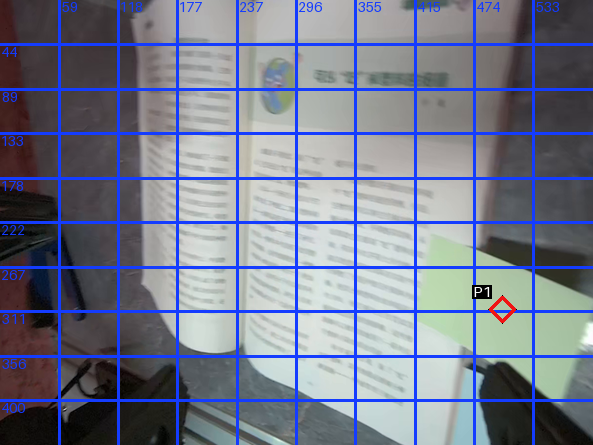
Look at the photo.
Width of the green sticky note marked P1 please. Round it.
5cm
